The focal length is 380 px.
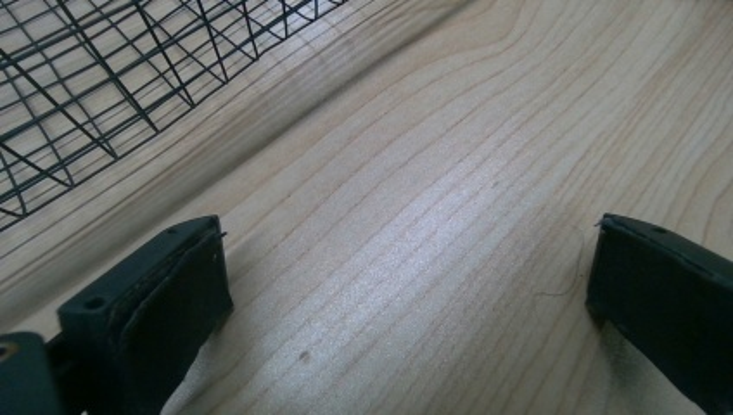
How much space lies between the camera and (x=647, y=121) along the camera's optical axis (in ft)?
0.397

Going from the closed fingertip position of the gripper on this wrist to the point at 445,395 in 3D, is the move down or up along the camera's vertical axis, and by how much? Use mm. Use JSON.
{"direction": "down", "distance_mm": 36}

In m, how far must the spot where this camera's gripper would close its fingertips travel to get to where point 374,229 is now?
0.010

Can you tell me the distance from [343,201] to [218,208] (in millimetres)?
37

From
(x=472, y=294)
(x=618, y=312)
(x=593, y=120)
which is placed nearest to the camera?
(x=618, y=312)

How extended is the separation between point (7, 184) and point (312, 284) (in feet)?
0.329

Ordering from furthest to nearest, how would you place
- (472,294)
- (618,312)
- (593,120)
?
1. (593,120)
2. (472,294)
3. (618,312)

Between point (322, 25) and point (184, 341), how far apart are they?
0.392 ft

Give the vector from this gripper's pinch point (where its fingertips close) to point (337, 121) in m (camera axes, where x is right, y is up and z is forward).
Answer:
(-0.019, 0.036, 0.010)

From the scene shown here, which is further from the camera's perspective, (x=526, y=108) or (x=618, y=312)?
(x=526, y=108)

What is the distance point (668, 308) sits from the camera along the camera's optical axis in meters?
0.066

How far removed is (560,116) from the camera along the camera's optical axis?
0.123m

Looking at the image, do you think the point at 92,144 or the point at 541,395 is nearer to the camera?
the point at 541,395

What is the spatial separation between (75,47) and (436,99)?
13.7 centimetres

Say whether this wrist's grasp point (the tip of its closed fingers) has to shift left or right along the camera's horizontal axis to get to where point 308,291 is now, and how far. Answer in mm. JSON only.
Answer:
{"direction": "left", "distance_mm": 25}

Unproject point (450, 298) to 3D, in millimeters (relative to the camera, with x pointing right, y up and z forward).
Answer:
(22, -23, 97)

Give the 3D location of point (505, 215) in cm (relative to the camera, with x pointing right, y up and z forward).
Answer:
(4.0, -0.2, 10.7)

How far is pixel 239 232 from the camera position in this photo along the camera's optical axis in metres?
0.107

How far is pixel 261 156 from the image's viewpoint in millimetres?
118

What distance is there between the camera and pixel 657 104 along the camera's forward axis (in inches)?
4.89

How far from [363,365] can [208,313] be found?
0.038 metres

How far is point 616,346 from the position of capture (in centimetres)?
9.1

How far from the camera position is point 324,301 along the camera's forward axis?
0.098m

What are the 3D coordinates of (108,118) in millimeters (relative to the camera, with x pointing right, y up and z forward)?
(-86, 30, 124)

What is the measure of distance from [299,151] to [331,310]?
0.051 m

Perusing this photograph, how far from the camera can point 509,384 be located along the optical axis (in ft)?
0.288
